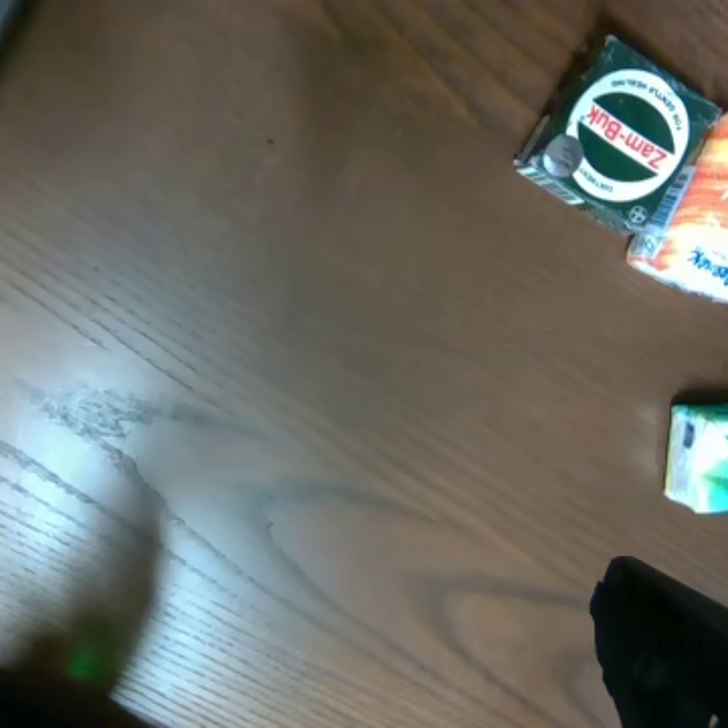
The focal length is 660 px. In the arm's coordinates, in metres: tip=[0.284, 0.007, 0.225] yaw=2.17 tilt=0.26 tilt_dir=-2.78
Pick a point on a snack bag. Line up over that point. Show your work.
Snack bag: pixel (704, 249)
Going straight down, the gripper lands at: (240, 337)
Gap right in the image ≈ 0.209 m
Gap up in the image ≈ 0.046 m
Image right, in the arm's axes = (cos(yaw), sin(yaw)) = (cos(2.17), sin(2.17)) = (-0.564, 0.826)
Image up, in the arm's axes = (-sin(yaw), cos(yaw)) = (-0.826, -0.564)
Move = gap right × image right + gap up × image up = 0.209 × (-0.564, 0.826) + 0.046 × (-0.826, -0.564) = (-0.156, 0.147) m
New position = tip + move = (0.284, 0.007) + (-0.156, 0.147) = (0.128, 0.154) m
Distance to move = √((-0.156)² + 0.147²) = 0.214 m
Already lined up (within 0.02 m)? 0.214 ≥ 0.02, so no
